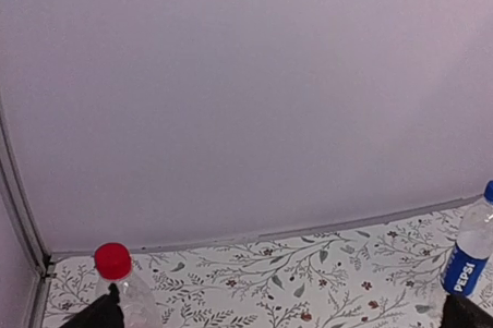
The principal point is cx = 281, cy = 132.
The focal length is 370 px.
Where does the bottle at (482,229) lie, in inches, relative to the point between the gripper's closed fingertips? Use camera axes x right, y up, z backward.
(9.8, -2.6, -12.1)
